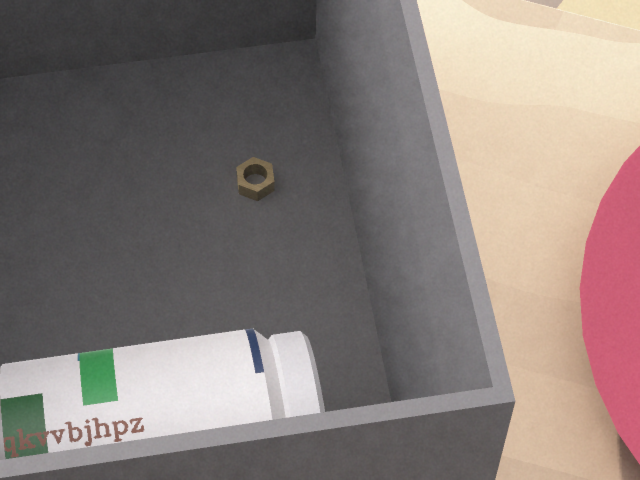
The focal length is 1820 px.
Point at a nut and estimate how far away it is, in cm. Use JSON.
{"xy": [252, 169], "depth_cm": 81.4}
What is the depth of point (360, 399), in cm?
76.2
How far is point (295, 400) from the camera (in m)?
0.668
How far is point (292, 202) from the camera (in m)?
0.810
